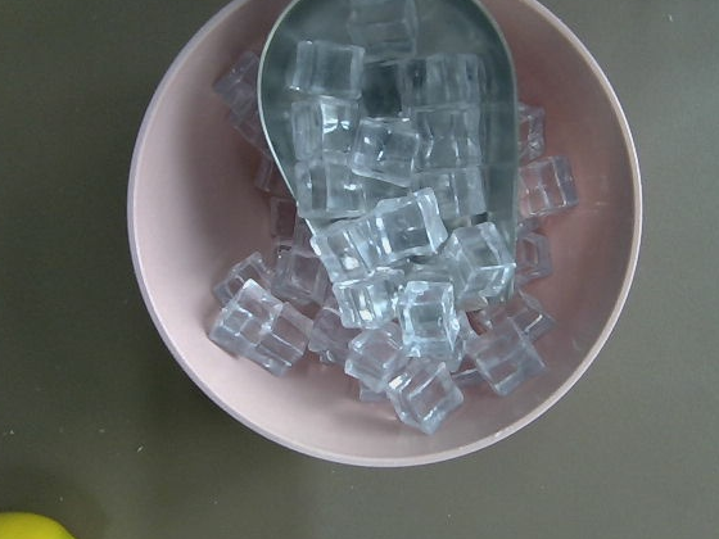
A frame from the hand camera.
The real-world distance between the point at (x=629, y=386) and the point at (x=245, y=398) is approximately 21.5 centimeters.
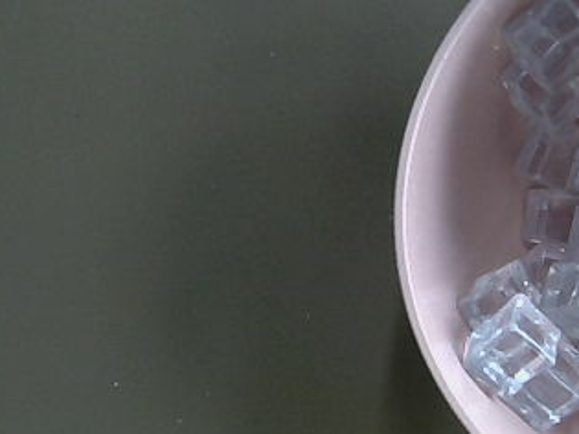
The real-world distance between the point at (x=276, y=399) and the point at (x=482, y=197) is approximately 12.3 centimeters.
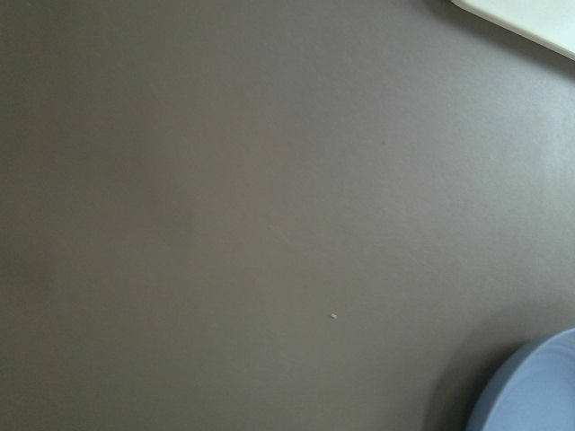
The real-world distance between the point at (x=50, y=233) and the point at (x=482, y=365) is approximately 33.2 centimeters.
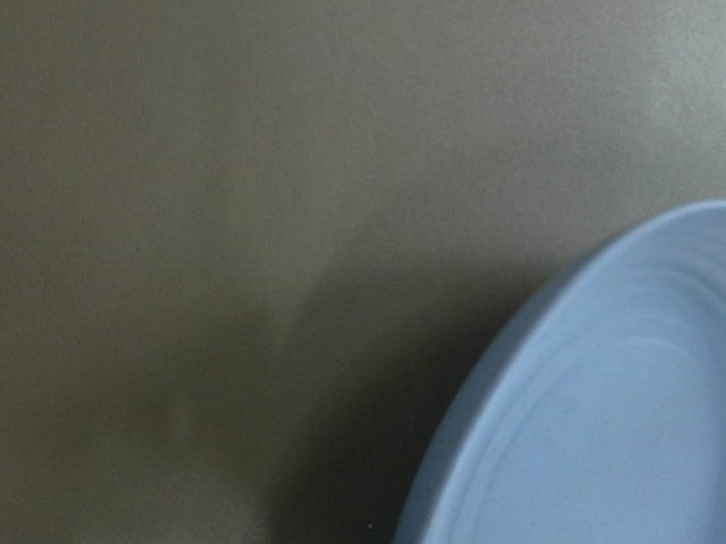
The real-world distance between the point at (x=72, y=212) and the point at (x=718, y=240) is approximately 19.0 centimeters.
